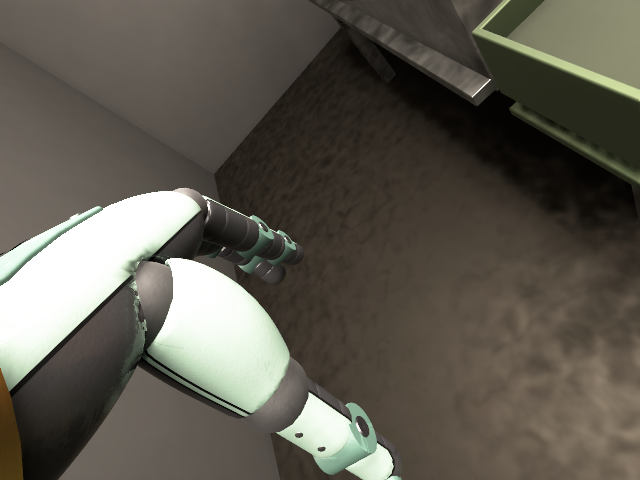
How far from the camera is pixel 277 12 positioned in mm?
2208

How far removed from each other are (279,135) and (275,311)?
3.865 ft

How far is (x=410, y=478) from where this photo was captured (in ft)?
3.339

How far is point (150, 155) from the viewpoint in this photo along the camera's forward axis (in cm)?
223.6

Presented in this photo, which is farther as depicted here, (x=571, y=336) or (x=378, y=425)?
(x=378, y=425)

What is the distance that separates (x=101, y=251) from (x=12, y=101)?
2.152 meters

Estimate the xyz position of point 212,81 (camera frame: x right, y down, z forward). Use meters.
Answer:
(-0.679, -1.001, 2.340)

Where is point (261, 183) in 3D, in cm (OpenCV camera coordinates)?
(-35.2, -34.0, 222.8)

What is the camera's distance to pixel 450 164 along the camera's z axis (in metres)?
1.361

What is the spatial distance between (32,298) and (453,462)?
3.752 ft

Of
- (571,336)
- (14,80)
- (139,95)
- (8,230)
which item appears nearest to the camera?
(571,336)

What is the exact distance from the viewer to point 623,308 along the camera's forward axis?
0.865 metres

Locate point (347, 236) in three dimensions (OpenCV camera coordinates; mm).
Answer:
(116, -15, 1562)

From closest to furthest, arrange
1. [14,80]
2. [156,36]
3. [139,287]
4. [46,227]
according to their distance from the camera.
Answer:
[139,287] < [46,227] < [14,80] < [156,36]

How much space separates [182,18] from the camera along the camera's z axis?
2079 mm

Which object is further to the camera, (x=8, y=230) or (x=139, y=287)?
(x=8, y=230)

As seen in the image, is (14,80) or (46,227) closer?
(46,227)

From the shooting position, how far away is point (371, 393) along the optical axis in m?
1.197

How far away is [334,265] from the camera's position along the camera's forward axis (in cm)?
154.3

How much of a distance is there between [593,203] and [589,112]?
2.868 feet

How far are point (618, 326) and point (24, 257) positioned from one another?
3.623 ft

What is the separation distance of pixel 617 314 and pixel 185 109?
2.415m

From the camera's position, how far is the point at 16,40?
6.287 feet
